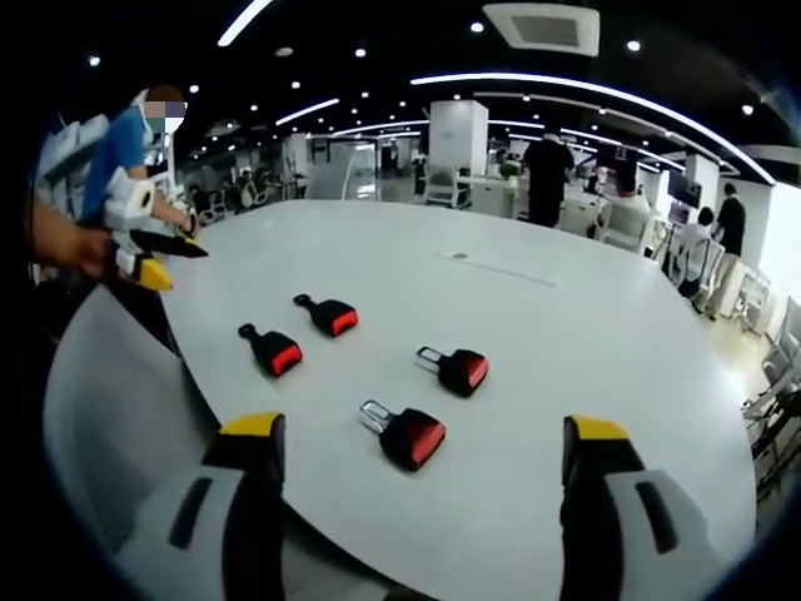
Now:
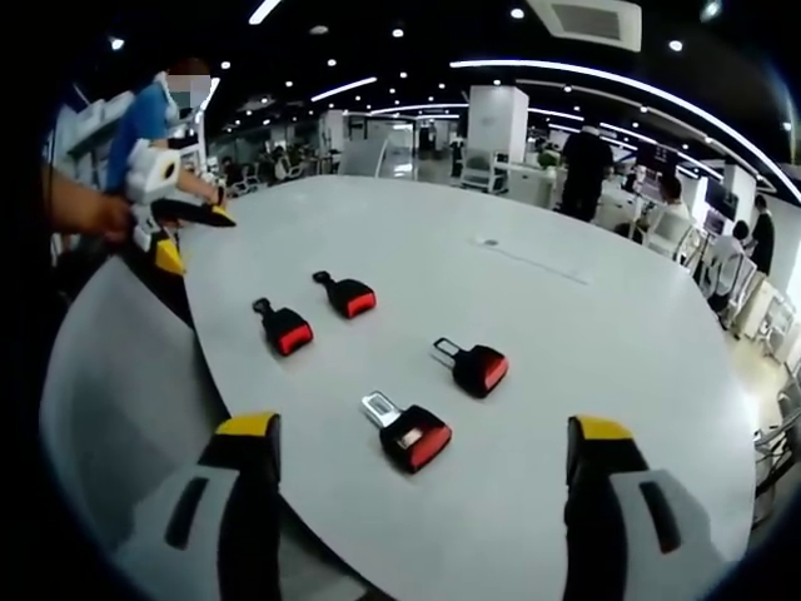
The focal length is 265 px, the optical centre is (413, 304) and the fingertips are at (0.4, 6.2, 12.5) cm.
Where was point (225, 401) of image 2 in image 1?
[222, 423]
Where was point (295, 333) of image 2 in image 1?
[285, 354]
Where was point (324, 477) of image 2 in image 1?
[330, 484]
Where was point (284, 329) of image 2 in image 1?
[274, 352]
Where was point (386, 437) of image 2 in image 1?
[384, 441]
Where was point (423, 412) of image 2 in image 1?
[417, 414]
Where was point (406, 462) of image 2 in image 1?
[405, 462]
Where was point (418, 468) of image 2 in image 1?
[418, 466]
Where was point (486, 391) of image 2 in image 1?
[471, 390]
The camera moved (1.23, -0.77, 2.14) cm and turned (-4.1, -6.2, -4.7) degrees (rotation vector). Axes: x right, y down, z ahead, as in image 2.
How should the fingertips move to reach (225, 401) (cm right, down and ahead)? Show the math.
Same point in image 1: (222, 423)
Lens distortion: too large to triangulate
Depth ≈ 23.2 cm
Right of the camera ≈ -21.5 cm
Down from the camera ≈ 11.1 cm
From the fingertips = (right, down, depth) - fingertips = (-21.5, 11.1, 23.2) - (0.4, 6.2, 12.5) = (-21.9, 4.9, 10.7) cm
Would closing now pinch that exact spot? no
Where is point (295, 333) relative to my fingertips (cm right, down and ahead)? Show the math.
Same point in image 1: (285, 354)
Lens distortion: too large to triangulate
Depth ≈ 29.7 cm
Right of the camera ≈ -14.2 cm
Down from the camera ≈ 3.6 cm
From the fingertips = (right, down, depth) - fingertips = (-14.2, 3.6, 29.7) - (0.4, 6.2, 12.5) = (-14.6, -2.6, 17.2) cm
Would closing now pinch that exact spot? no
